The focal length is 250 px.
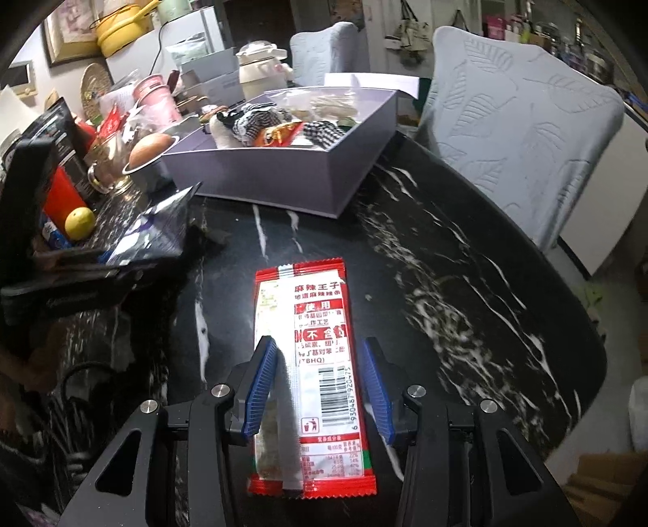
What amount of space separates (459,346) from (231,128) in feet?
1.081

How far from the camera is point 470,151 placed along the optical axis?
0.382 metres

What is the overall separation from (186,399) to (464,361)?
16.5cm

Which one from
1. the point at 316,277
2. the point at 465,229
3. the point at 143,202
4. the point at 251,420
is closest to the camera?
the point at 251,420

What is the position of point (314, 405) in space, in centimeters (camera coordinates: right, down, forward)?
(-0.2, 6.0, 10.6)

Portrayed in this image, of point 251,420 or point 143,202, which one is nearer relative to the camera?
point 251,420

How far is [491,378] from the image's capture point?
4.20 inches

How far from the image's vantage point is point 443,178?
0.707ft

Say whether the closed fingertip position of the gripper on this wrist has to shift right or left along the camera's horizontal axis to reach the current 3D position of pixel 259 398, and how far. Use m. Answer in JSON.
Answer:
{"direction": "left", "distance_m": 0.023}

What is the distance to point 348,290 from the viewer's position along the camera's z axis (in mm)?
155

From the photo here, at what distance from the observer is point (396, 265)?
0.161m

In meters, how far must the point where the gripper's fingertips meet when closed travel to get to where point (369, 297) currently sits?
0.043

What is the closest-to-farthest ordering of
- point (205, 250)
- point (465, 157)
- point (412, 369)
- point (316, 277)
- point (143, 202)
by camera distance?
1. point (412, 369)
2. point (316, 277)
3. point (205, 250)
4. point (143, 202)
5. point (465, 157)

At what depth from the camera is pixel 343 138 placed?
16.1 centimetres

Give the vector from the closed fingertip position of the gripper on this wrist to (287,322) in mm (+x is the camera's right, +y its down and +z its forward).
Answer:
(-18, -12, 4)

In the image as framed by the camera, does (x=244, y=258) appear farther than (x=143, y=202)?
No

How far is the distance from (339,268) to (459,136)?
464mm

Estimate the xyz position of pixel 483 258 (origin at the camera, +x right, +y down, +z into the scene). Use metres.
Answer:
(0.120, -0.014, 0.154)

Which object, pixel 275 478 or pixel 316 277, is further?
pixel 316 277

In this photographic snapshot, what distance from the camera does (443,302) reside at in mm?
140

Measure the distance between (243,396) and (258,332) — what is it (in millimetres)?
60

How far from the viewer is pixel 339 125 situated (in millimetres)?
261

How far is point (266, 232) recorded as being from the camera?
0.649 ft

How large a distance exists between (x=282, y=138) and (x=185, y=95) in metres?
0.594

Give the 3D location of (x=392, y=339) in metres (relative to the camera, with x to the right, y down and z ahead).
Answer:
(0.041, 0.035, 0.132)

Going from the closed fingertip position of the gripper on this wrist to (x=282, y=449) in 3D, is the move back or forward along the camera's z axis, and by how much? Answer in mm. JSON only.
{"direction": "back", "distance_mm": 34}

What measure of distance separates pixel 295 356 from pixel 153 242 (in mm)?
134
